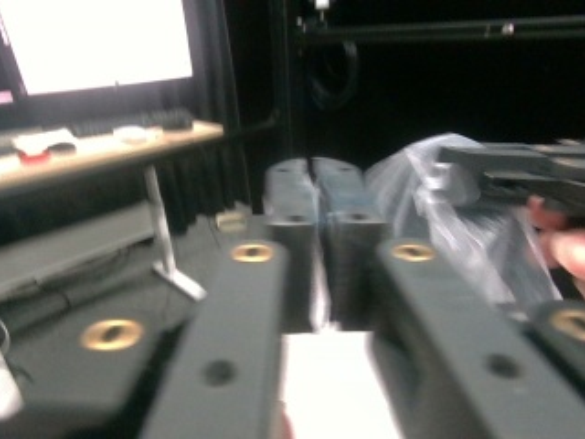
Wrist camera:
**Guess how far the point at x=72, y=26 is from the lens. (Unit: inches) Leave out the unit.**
51.2

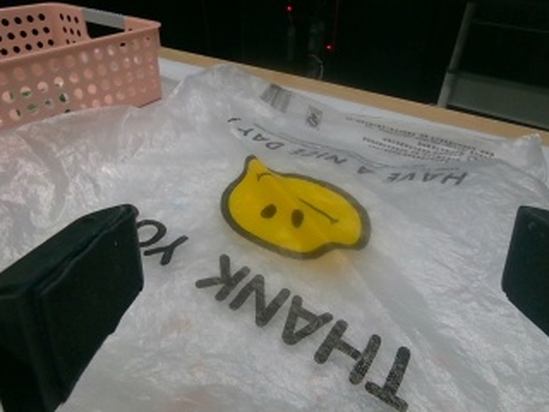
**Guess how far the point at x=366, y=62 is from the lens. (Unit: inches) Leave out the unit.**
76.1

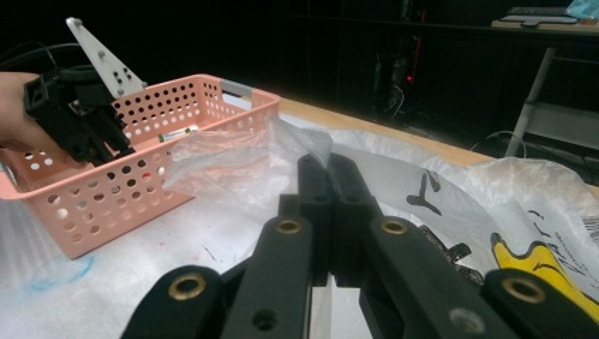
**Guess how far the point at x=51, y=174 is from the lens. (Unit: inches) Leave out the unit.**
16.2

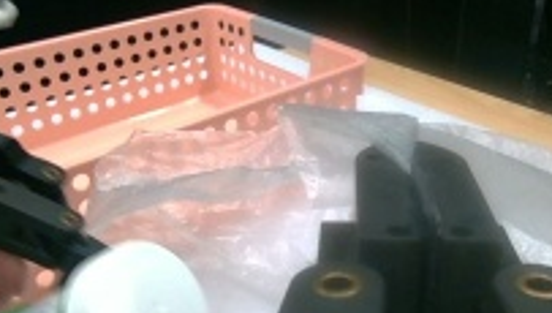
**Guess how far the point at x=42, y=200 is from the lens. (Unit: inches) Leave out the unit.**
8.0

